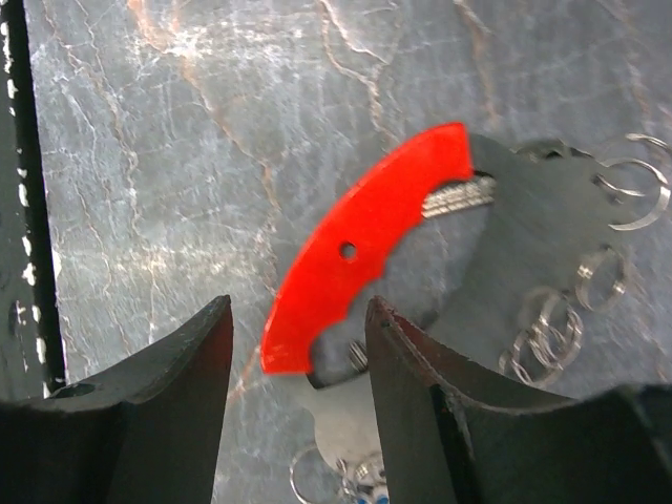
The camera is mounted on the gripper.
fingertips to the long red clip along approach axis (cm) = 2.7
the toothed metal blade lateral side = right
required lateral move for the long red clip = right
